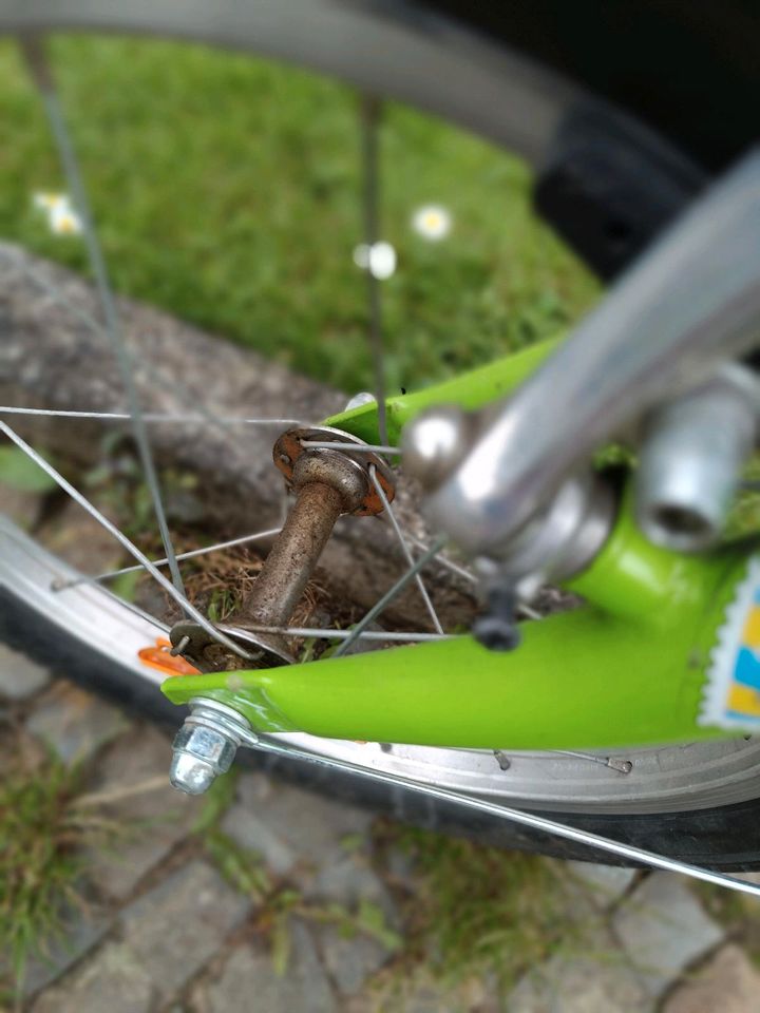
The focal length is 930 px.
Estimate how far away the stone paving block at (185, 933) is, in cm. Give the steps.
Edge pixels: (229, 885), (141, 972)
Physical size ≈ 4.6 cm
Apparent size = √((229 - 141)² + (972 - 885)²) = 124 px
Distance from the camera = focal length × physical size / apparent size = 930 × 4.6 / 124 = 34.5 cm
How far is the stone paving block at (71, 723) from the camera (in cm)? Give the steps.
Edge pixels: (43, 694), (103, 747)
Physical size ≈ 3.2 cm
Apparent size = √((103 - 43)² + (747 - 694)²) = 80 px
Distance from the camera = focal length × physical size / apparent size = 930 × 3.2 / 80 = 37.2 cm
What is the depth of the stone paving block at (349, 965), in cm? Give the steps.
Edge pixels: (322, 955), (389, 955)
Physical size ≈ 2.5 cm
Apparent size = 389 - 322 = 67 px
Distance from the camera = focal length × physical size / apparent size = 930 × 2.5 / 67 = 34.7 cm
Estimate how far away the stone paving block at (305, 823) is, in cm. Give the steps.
Edge pixels: (238, 782), (367, 829)
Physical size ≈ 5.5 cm
Apparent size = √((367 - 238)² + (829 - 782)²) = 137 px
Distance from the camera = focal length × physical size / apparent size = 930 × 5.5 / 137 = 37.3 cm
